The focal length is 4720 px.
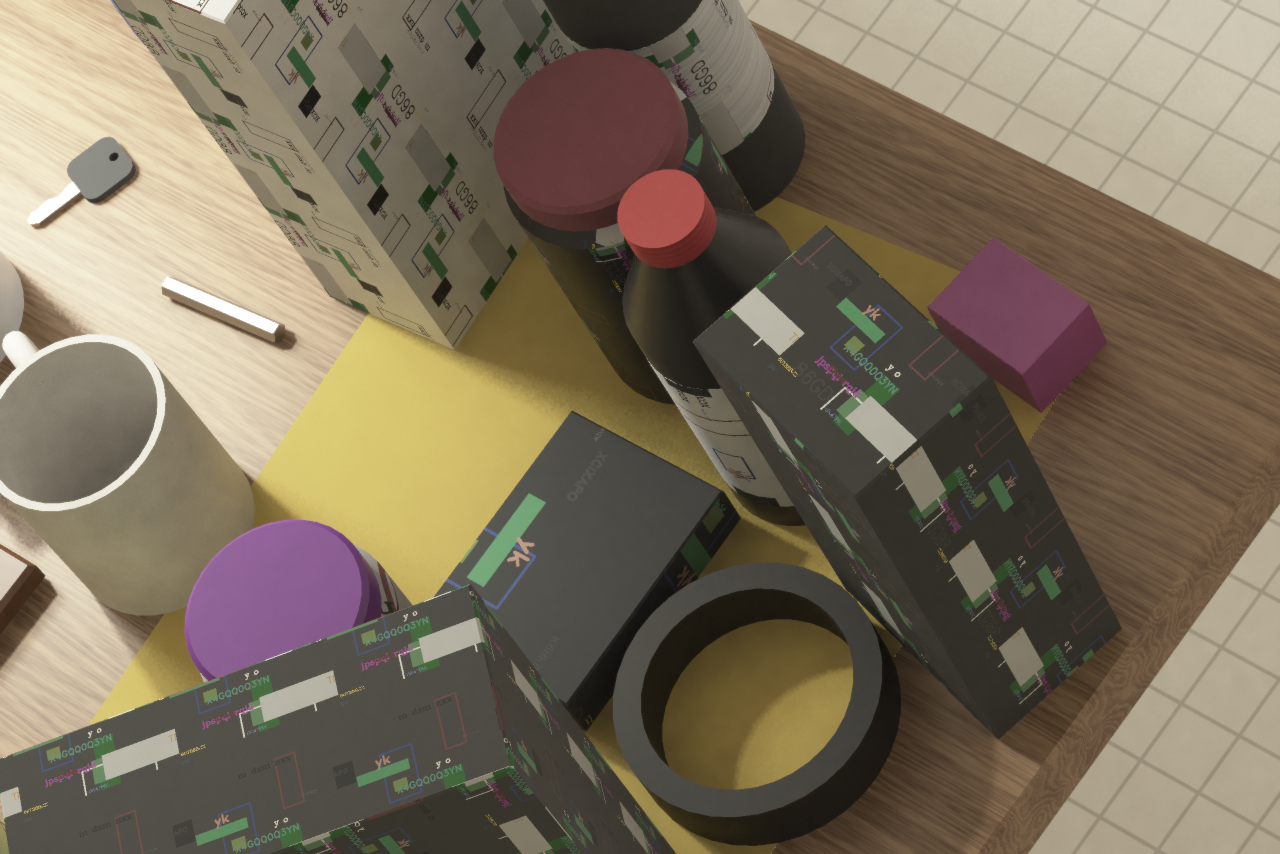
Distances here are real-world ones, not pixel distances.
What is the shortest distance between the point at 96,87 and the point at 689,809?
443 millimetres

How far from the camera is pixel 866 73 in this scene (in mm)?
2882

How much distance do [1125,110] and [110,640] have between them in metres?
1.209

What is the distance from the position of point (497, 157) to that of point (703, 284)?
0.336 ft

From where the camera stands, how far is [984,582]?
1528mm

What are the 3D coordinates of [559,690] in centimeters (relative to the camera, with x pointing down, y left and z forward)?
(9.1, 2.8, 163.5)

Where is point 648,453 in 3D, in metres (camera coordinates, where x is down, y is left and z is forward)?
(0.009, -0.003, 1.671)

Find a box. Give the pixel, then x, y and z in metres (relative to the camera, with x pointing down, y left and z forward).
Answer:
(911, 479), at (0.016, -0.084, 1.464)

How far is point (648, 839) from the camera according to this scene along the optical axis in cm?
155.8

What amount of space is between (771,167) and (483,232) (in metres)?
0.109

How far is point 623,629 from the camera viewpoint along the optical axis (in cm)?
164.0

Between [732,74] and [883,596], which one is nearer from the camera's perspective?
[883,596]

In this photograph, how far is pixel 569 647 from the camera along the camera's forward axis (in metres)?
1.642

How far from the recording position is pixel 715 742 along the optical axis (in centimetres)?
163.1

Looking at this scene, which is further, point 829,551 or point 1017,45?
point 1017,45

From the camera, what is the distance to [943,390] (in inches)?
57.47

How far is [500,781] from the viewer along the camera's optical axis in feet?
4.587

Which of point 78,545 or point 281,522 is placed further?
point 78,545
